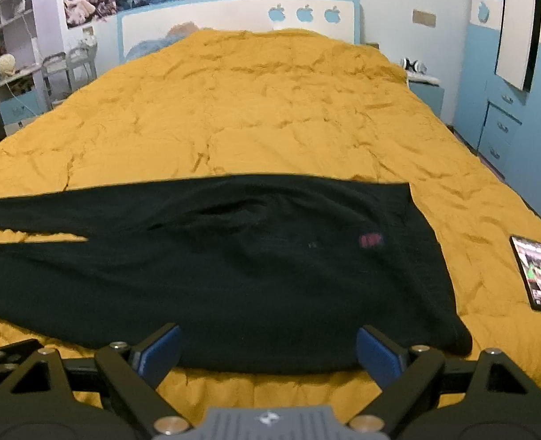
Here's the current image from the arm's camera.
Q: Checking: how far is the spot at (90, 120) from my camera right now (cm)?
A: 101.0 centimeters
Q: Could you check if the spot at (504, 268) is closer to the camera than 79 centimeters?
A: yes
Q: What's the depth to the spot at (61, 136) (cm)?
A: 88.7 centimeters
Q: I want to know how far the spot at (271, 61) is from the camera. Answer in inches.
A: 59.2 inches
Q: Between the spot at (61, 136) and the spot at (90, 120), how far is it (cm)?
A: 15.2 centimeters
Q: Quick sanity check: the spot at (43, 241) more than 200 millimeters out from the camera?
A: yes
